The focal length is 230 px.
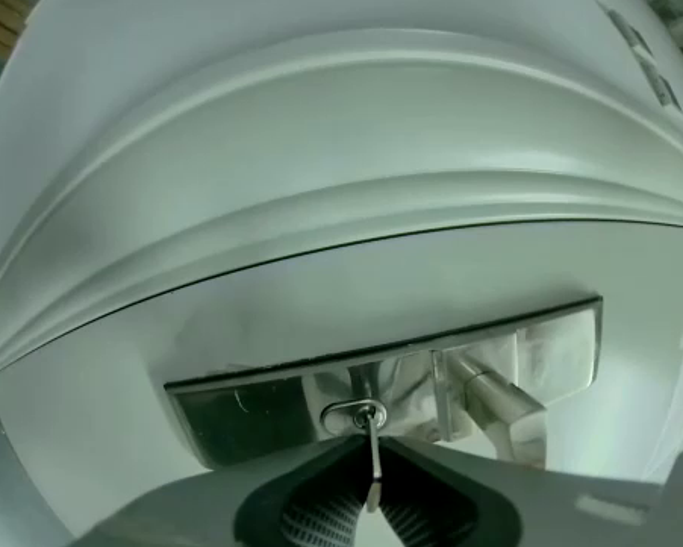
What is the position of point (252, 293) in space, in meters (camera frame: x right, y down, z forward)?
(-0.046, 0.009, 0.114)

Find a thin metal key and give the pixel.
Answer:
(371, 449)

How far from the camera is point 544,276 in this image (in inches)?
4.59

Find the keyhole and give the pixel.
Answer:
(362, 415)

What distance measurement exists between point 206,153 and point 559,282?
22.1 cm

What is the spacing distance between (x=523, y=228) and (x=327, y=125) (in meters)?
0.125

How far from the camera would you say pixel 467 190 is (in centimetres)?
11.4

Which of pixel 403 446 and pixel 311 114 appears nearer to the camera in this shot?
pixel 403 446

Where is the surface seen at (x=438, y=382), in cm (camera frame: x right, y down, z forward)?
(5.4, 6.0, 11.0)

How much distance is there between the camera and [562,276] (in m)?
0.116

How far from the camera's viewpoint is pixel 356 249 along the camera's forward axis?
0.381 feet

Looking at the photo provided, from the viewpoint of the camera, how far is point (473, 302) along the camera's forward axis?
0.383ft

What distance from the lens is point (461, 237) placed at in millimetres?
118

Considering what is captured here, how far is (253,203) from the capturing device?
0.108m

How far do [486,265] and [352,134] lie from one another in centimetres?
10.1

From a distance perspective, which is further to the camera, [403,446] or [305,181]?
[305,181]

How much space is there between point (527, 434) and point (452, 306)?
78 millimetres

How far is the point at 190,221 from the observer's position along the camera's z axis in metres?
0.107
